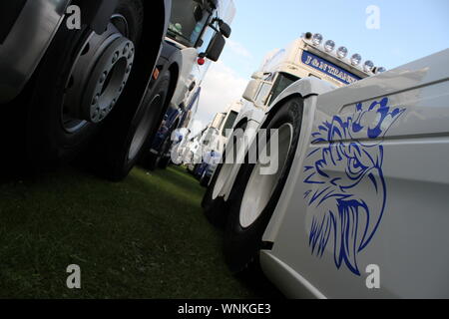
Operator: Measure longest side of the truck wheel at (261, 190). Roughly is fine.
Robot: Approximately 3 ft
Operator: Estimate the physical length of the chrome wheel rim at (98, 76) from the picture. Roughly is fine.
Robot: Approximately 2 ft
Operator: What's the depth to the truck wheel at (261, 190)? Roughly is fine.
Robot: Approximately 9 ft
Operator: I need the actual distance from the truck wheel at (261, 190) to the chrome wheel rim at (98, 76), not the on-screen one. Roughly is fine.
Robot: Approximately 4 ft
